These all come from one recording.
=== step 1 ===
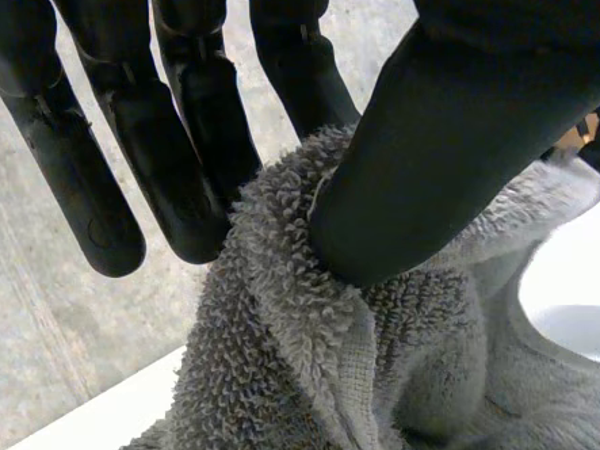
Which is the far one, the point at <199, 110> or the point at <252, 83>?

point at <252, 83>

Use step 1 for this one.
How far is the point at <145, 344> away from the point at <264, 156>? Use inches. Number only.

13.6

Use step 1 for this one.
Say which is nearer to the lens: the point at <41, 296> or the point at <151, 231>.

point at <41, 296>

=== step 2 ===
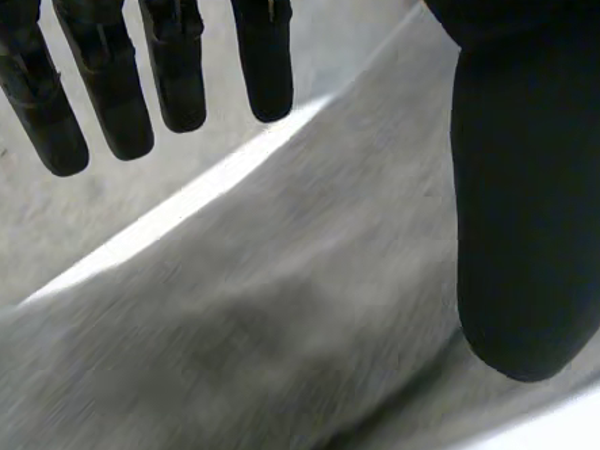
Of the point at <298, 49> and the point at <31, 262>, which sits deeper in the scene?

point at <298, 49>

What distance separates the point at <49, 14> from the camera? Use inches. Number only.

27.8

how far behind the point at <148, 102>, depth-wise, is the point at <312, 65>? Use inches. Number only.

10.0

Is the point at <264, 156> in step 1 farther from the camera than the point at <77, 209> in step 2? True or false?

true

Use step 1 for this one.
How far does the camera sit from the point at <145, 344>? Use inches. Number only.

27.5

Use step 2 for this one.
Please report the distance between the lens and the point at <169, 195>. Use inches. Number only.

32.2

